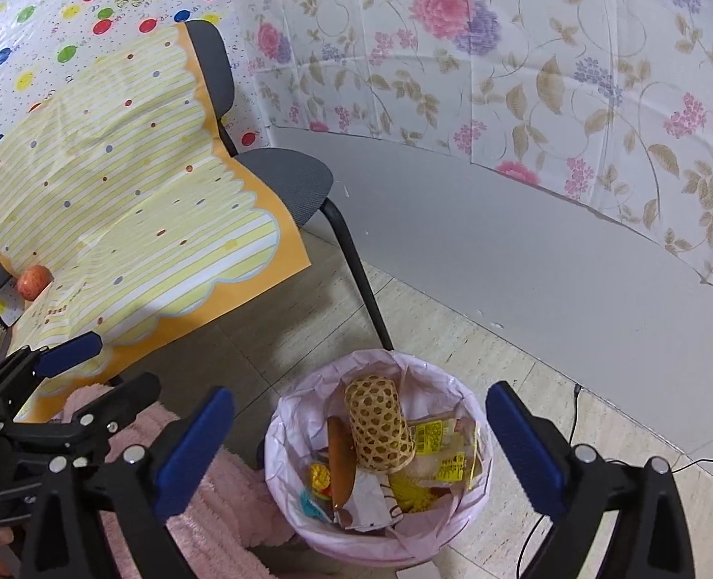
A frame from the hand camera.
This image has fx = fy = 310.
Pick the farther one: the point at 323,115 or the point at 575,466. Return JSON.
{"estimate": "point at 323,115"}
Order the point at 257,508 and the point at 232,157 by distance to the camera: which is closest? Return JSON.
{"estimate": "point at 257,508"}
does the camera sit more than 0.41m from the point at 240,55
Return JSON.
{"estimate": true}
